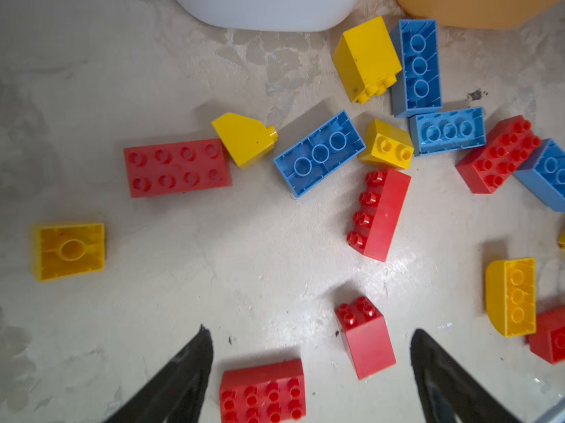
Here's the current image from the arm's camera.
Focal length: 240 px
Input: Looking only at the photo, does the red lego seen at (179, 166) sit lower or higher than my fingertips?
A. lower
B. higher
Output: B. higher
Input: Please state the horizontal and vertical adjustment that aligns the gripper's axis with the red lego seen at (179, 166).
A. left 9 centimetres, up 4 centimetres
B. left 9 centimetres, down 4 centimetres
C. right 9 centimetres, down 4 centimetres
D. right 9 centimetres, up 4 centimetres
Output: A. left 9 centimetres, up 4 centimetres
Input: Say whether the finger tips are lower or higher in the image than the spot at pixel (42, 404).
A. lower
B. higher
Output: B. higher
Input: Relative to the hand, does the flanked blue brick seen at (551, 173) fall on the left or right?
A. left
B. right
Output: B. right
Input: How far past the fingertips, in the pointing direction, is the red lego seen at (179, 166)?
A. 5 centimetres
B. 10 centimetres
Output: B. 10 centimetres
